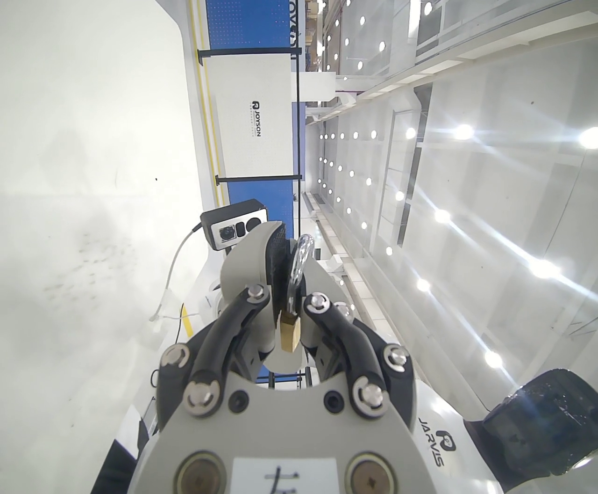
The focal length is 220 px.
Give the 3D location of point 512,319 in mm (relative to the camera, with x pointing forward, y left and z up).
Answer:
(5771, -6136, -2004)

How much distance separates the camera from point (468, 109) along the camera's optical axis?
21.771 feet

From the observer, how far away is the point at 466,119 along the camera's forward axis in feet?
22.14

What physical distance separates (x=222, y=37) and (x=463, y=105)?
806.7 cm

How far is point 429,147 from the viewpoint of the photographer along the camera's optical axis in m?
8.29

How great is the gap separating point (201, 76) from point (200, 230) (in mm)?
2796

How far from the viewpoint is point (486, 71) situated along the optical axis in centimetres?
582.0

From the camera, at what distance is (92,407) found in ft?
0.79

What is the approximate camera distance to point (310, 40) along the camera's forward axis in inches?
411.67

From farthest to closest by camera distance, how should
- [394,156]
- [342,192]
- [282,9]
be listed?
1. [342,192]
2. [394,156]
3. [282,9]

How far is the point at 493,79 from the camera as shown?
5695 mm

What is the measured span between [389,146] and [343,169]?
2.97 metres

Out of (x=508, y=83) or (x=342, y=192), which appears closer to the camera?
(x=508, y=83)

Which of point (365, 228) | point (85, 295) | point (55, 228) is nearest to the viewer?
point (55, 228)

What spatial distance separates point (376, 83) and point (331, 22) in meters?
4.31

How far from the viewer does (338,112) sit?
37.092 ft

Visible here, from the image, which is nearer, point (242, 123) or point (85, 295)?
point (85, 295)

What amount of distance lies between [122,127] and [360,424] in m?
0.42

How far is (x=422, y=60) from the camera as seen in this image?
761.3 cm

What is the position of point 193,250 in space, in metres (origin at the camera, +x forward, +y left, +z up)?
(0.588, 0.257, -0.009)

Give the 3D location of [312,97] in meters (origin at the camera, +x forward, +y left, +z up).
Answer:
(10.174, -1.000, 6.956)

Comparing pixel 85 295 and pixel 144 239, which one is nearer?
pixel 85 295

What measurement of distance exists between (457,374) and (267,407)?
1012.3 centimetres
